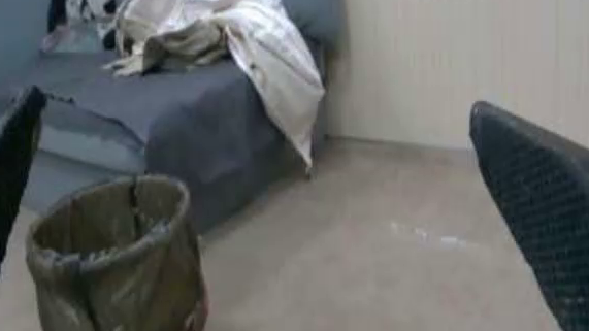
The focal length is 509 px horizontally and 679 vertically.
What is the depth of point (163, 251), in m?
0.658
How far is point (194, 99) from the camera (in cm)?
116.5
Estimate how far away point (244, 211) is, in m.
1.329
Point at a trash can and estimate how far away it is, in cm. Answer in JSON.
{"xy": [122, 308], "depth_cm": 64.4}
